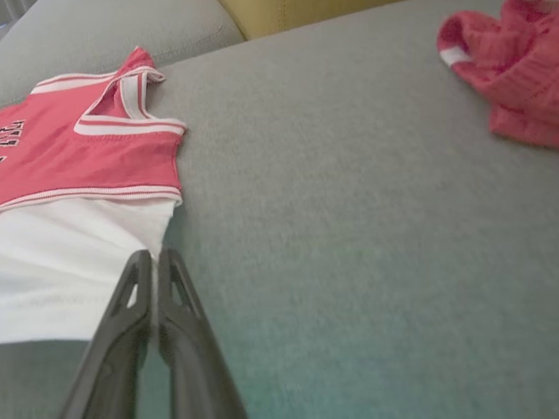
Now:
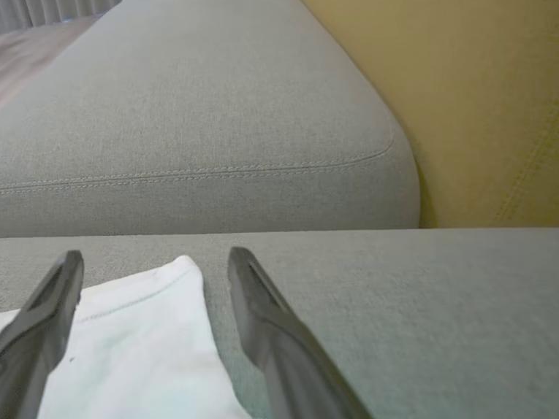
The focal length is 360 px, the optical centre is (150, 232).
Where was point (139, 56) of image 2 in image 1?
[64, 18]
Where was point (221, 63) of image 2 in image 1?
[118, 8]
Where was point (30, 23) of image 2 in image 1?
out of view
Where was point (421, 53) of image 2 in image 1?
out of view
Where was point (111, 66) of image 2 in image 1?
[45, 27]
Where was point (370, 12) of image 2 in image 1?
out of view
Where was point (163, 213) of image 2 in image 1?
hidden
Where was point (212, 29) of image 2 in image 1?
out of view
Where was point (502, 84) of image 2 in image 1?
out of view
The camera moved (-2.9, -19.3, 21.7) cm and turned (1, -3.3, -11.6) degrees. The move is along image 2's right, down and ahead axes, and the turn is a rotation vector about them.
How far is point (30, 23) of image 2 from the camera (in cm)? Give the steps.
Match in image 1: out of view, so can't triangulate
Depth ≈ 330.7 cm
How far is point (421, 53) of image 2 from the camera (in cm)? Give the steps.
Match in image 1: out of view, so can't triangulate
Depth ≈ 36.6 cm
